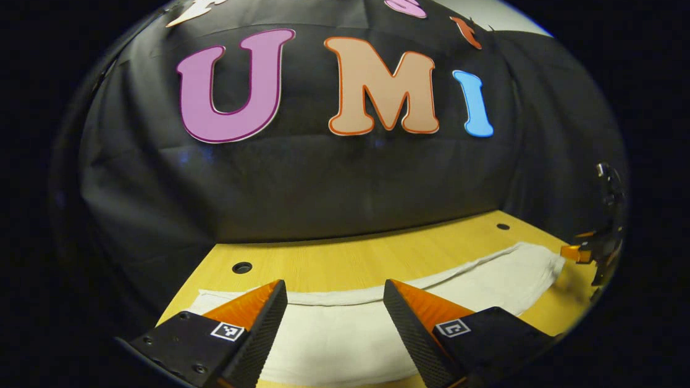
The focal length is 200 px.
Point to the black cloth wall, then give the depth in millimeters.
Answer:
(336, 180), 461 millimeters

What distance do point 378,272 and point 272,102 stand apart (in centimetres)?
48.1

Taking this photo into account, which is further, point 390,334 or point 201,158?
point 201,158

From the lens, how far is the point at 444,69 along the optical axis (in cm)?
43.1

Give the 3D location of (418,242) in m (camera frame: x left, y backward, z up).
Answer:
(-0.208, -0.513, -0.154)

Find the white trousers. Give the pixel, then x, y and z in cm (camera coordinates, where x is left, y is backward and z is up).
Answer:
(348,334), at (-0.9, -22.8, -24.1)

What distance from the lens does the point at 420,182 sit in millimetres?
517

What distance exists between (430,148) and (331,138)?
0.276 m

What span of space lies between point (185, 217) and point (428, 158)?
2.293ft

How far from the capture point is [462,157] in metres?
0.537

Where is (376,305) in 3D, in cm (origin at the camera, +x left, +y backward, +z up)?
(-5.7, -28.7, -21.7)

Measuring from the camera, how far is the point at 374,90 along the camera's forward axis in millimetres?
401

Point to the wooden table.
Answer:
[374,258]

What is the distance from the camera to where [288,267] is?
422mm

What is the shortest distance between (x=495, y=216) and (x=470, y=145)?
0.364m

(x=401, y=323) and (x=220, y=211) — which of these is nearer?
(x=401, y=323)

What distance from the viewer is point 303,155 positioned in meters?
0.422

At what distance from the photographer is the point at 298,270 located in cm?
41.1

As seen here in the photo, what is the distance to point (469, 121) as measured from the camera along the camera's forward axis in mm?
514

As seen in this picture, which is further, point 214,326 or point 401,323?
point 401,323
